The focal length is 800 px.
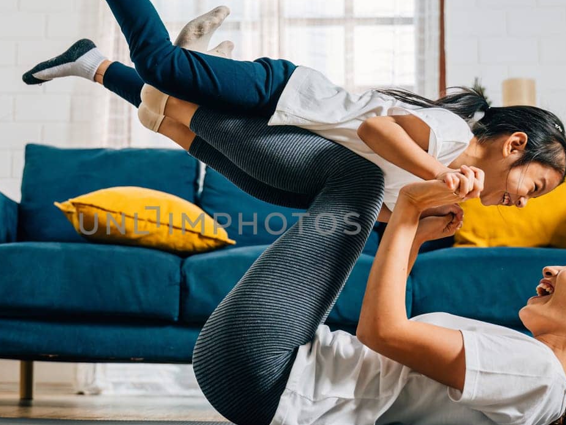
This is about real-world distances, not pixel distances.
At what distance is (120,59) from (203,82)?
2.61 m

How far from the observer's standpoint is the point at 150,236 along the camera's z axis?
251 cm

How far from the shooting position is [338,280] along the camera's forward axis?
57.1 inches

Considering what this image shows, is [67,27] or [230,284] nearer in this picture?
[230,284]

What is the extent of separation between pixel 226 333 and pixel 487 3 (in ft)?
11.1

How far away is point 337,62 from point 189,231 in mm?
1889

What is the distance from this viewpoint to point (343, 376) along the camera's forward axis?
1386 mm

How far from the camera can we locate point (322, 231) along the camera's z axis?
145 centimetres

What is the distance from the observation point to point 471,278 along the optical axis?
95.8 inches

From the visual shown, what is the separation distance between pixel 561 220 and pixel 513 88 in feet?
3.21

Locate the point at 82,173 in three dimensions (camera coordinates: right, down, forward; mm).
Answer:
(-781, -152, 3077)

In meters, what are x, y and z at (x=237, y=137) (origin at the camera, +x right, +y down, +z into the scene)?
(-0.10, -0.16, 1.66)

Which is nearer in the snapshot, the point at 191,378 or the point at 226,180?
the point at 226,180

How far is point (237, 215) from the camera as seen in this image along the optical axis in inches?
121

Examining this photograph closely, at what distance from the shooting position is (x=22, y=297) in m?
2.24

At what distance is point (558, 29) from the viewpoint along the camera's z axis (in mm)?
4252

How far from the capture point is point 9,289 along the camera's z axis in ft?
7.34

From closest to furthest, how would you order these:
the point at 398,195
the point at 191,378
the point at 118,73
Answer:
the point at 398,195 < the point at 118,73 < the point at 191,378

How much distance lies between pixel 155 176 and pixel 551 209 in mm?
1449

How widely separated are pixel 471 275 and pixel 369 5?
2.19m

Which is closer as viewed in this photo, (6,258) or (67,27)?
(6,258)

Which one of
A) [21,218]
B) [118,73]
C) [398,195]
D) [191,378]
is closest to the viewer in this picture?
[398,195]

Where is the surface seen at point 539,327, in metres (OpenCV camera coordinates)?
(0.45, 0.21, 1.46)
